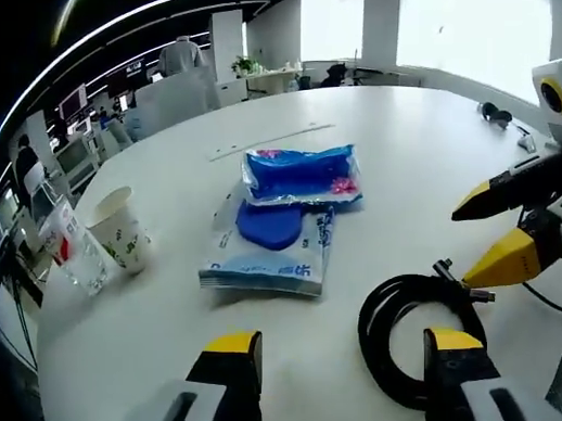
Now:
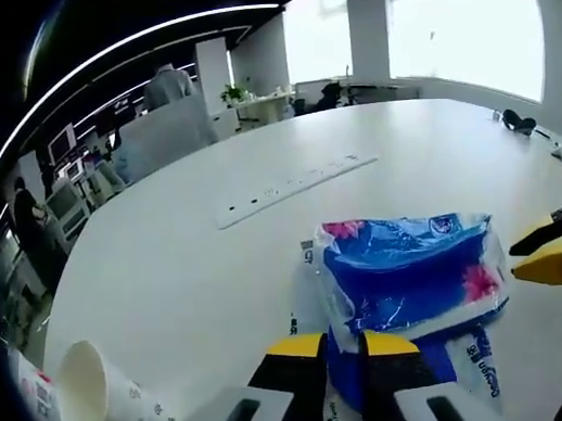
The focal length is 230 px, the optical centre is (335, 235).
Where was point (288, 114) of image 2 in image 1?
[292, 88]
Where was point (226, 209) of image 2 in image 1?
[214, 151]
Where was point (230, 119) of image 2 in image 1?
[238, 89]
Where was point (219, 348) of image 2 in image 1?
[189, 213]
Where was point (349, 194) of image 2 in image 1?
[296, 145]
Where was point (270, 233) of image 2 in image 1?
[237, 163]
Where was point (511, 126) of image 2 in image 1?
[488, 117]
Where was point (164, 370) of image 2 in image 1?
[153, 228]
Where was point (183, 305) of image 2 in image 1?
[175, 197]
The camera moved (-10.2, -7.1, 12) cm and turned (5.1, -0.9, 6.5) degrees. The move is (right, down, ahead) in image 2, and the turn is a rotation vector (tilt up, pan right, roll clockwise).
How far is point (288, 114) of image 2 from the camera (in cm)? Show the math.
In image 1: (292, 88)
Lens distortion: too large to triangulate
Estimated depth ≈ 219.8 cm
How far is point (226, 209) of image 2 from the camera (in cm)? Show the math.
In image 1: (214, 151)
Lens distortion: too large to triangulate
Estimated depth ≈ 30.3 cm
